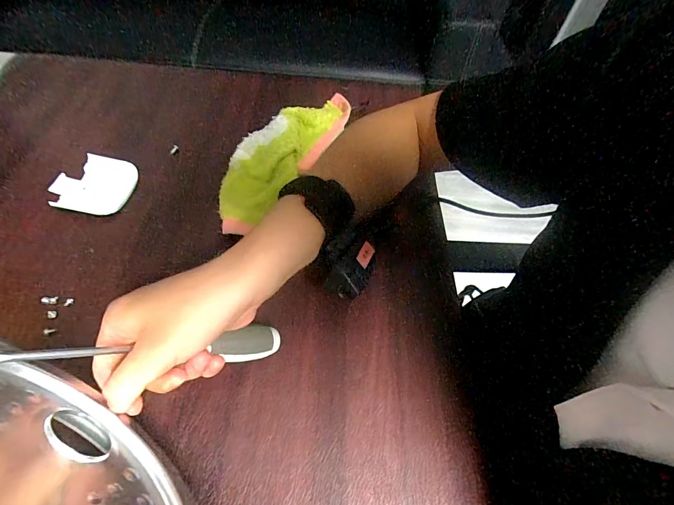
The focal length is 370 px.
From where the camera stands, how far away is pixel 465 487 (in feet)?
0.864

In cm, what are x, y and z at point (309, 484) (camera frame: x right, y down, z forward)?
(-1.9, 16.2, 25.8)

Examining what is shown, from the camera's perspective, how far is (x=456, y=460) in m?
0.272

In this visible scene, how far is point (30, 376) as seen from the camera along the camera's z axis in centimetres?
20.6

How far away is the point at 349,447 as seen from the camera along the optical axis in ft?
0.901

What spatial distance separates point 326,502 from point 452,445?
0.101 meters

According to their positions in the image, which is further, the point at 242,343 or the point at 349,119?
the point at 349,119

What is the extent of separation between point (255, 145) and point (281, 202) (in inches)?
7.23

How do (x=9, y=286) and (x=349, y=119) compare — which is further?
(x=349, y=119)

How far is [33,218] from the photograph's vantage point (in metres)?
0.367

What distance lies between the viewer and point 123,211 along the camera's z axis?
0.390 meters

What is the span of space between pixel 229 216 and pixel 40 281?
178mm

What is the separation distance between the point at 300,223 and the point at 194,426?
6.71 inches

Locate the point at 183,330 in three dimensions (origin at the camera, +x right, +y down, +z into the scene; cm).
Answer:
(-9.0, 4.6, 21.8)

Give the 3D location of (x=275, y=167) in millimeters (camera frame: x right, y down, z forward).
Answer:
(-69, -95, 412)

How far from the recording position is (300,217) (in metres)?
0.269

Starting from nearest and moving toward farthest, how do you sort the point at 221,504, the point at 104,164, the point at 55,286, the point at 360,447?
the point at 221,504 → the point at 360,447 → the point at 55,286 → the point at 104,164

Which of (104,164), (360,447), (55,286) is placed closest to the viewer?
(360,447)

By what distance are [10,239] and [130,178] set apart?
123 mm

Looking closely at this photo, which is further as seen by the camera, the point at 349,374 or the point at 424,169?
the point at 424,169

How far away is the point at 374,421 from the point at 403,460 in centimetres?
3.3

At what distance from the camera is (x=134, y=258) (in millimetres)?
368

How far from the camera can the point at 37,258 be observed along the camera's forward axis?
0.350m
